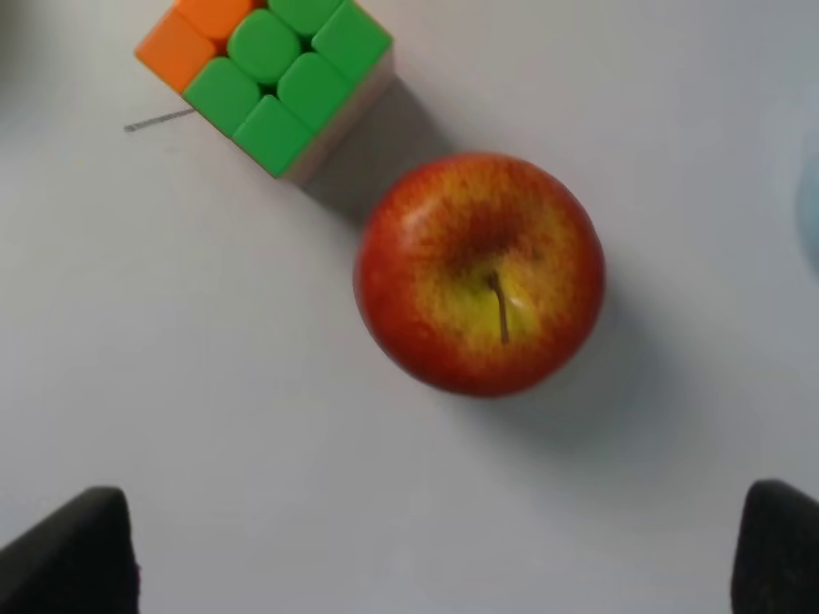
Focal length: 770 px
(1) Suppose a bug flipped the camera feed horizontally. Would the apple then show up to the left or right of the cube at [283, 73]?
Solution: left
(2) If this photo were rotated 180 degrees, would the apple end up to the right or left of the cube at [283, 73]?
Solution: left
